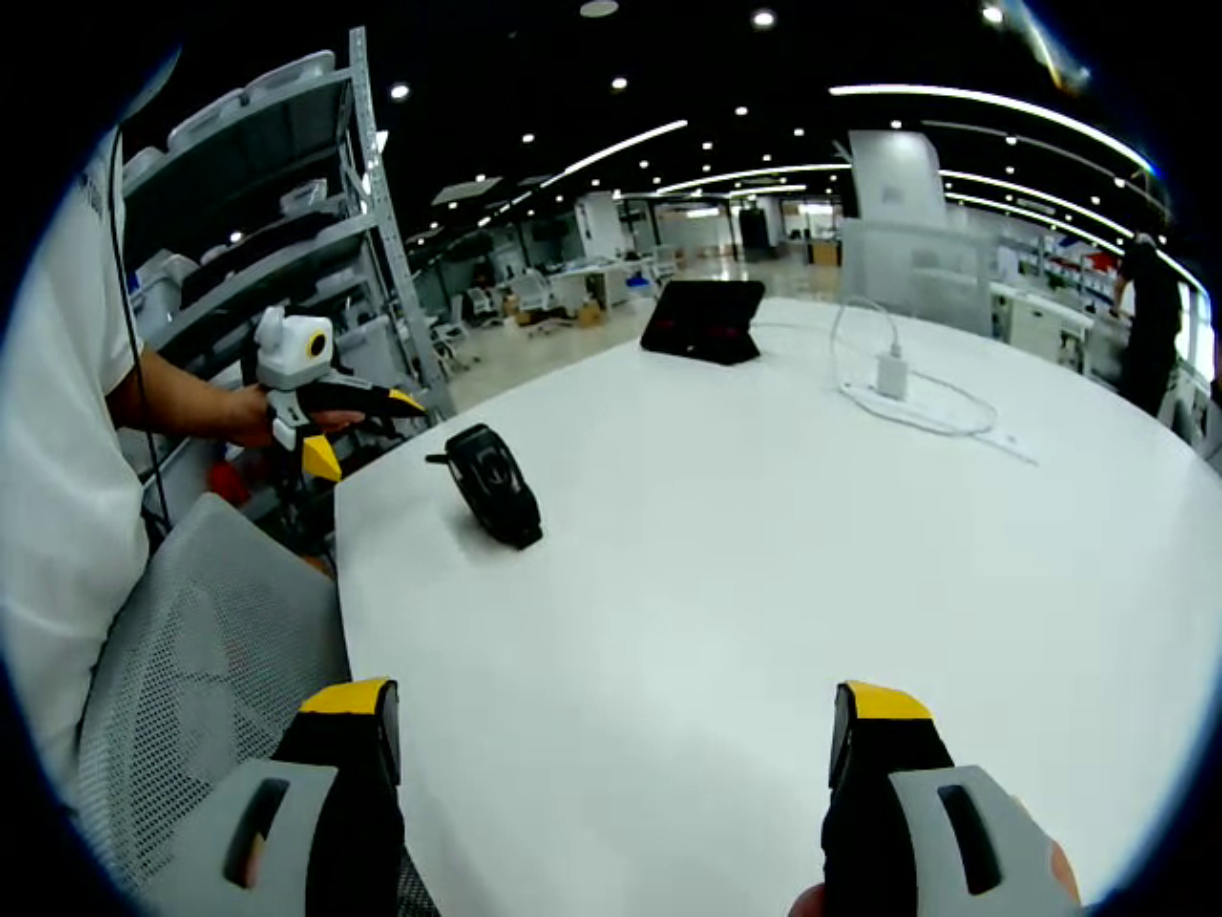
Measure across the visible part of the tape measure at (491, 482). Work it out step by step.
Actual size ≈ 10.8 cm
Opposite edges: (452, 436), (539, 540)
Size in pixels = √((539 - 452)² + (540 - 436)²) = 136 px
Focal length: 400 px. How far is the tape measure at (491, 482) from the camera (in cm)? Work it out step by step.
Distance from the camera = focal length × actual size / size in pixels = 400 × 10.8 / 136 = 31.8 cm
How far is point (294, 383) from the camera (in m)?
0.28
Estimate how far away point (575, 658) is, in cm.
21.8
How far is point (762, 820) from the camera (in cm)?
12.3
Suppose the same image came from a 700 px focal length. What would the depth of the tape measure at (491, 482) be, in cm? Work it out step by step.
Distance from the camera = focal length × actual size / size in pixels = 700 × 10.8 / 136 = 55.6 cm
